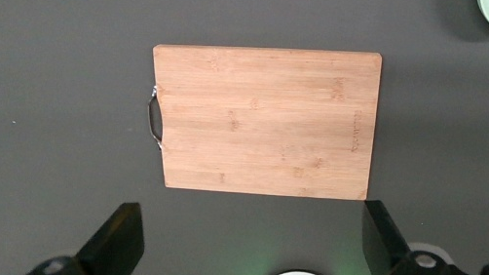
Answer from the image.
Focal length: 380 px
how far from the board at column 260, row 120 are the gripper tips right now
[a] 97.8 centimetres
[b] 40.8 centimetres
[c] 63.2 centimetres
Answer:
b
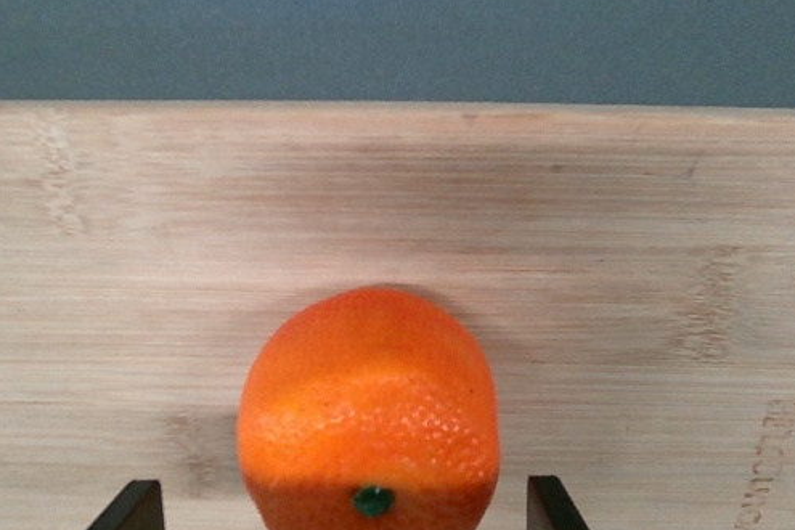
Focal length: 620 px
how far from the orange are the gripper tips right now
[a] 14.3 centimetres
[b] 4.2 centimetres
[c] 2.3 centimetres
[d] 7.7 centimetres
Answer:
b
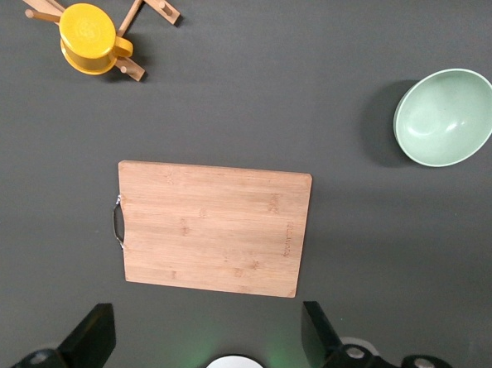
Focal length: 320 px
how far from the board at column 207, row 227 are the gripper tips right now
[a] 41.1 centimetres
[b] 84.4 centimetres
Answer:
a
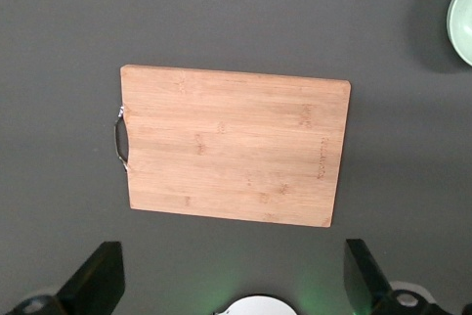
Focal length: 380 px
how far from the board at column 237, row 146 are the gripper tips right now
[a] 40.9 centimetres
[b] 83.2 centimetres
Answer:
a
